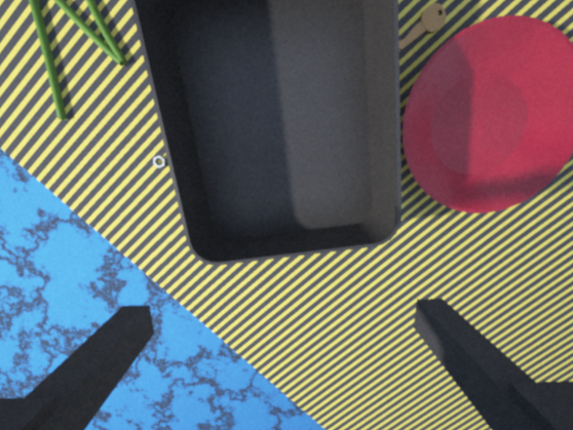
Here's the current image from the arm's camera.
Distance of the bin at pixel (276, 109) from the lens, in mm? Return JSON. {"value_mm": 229}
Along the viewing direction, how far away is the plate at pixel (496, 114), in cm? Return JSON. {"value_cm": 22.8}
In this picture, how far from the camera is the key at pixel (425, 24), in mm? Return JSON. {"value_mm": 214}
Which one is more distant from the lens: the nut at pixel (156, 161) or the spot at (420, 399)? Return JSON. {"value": "spot at (420, 399)"}
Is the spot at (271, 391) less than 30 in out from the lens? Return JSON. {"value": false}
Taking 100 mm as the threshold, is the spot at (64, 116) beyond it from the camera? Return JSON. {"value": true}
